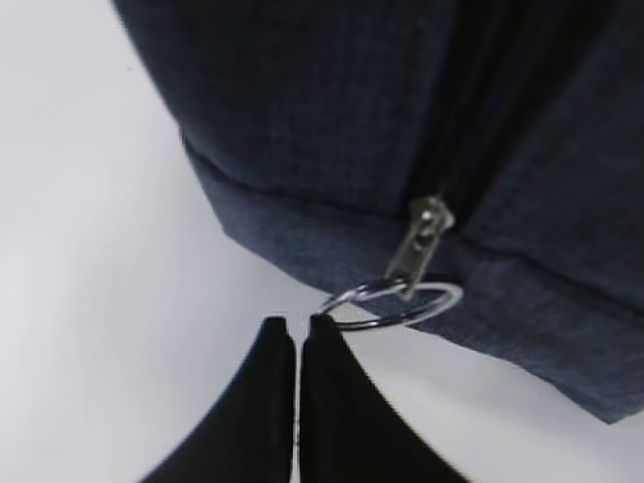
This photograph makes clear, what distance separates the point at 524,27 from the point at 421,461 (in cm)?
4.8

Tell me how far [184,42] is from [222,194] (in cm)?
4.5

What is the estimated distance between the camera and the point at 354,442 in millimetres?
78

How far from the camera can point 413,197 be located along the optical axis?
104 millimetres

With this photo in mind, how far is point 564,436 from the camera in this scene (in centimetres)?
18.3

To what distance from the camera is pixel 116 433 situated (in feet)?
0.66

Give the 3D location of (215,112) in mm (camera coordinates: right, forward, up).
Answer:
(-15, 92, 18)

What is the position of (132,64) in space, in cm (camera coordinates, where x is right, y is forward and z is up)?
(-7.0, 23.6, 6.6)

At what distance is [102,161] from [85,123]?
0.057 feet

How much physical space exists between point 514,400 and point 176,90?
13.9 centimetres

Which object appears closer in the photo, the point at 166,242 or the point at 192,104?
the point at 192,104

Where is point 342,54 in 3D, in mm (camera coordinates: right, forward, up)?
(2, 77, 22)

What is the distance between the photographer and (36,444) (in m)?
0.20

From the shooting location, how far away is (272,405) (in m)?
0.09

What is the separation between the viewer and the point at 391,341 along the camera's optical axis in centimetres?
19.6

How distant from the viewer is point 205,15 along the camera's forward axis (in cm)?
7.3

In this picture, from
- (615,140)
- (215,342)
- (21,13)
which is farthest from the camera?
(21,13)

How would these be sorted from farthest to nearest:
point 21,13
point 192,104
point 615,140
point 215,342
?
1. point 21,13
2. point 215,342
3. point 192,104
4. point 615,140

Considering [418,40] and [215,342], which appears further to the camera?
[215,342]

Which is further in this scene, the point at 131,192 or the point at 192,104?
the point at 131,192

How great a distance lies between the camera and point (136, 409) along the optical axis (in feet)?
0.66

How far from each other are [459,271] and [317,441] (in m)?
0.05
